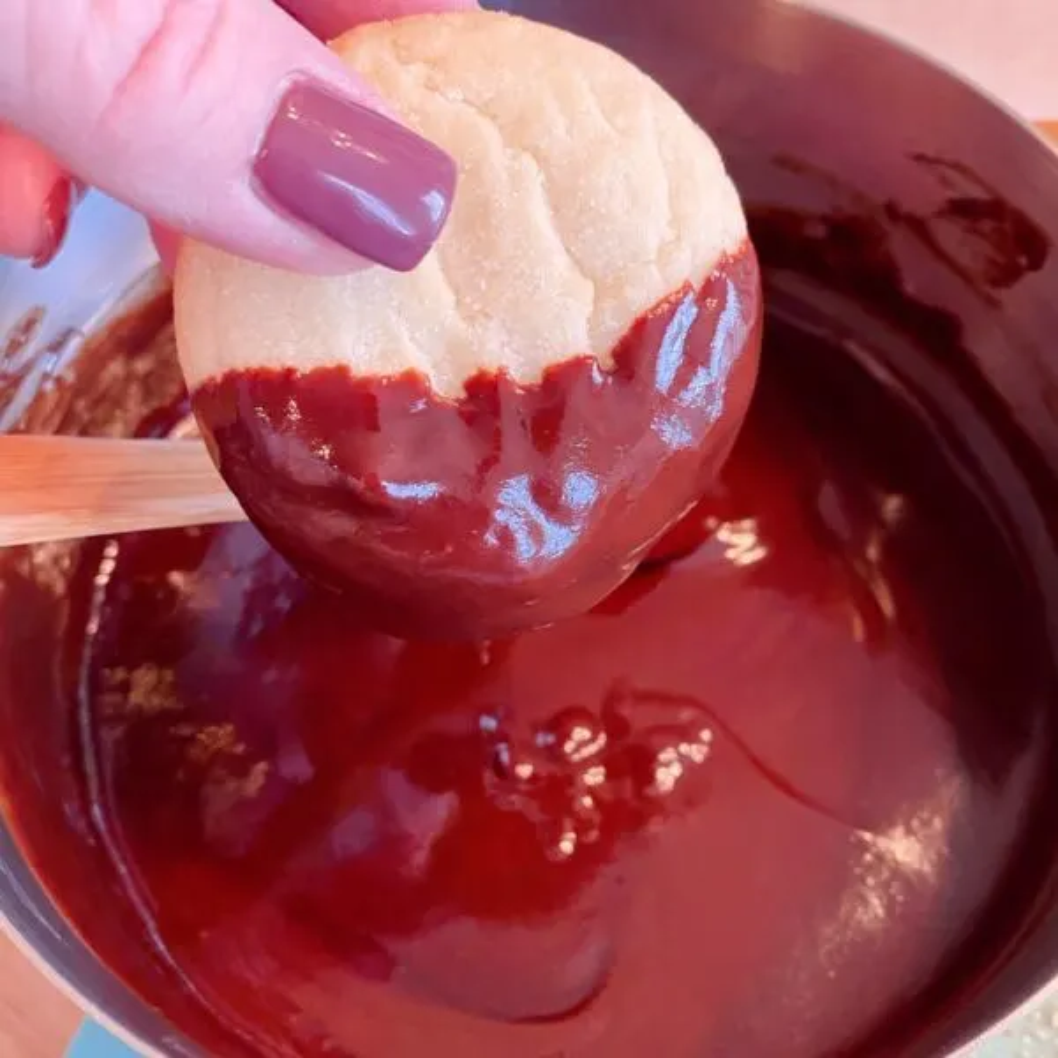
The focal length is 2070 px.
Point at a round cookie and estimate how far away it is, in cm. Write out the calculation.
Location: (494, 344)
Edge pixels: (346, 582), (648, 80)
Apparent size = sqrt((648 - 346)^2 + (582 - 80)^2) = 586 px
True size: about 5.3 cm
Depth = focal length * true size / apparent size = 2070 * 5.3 / 586 = 18.7 cm
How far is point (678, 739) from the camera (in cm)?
24.2
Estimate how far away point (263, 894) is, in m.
0.235
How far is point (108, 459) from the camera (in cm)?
22.2
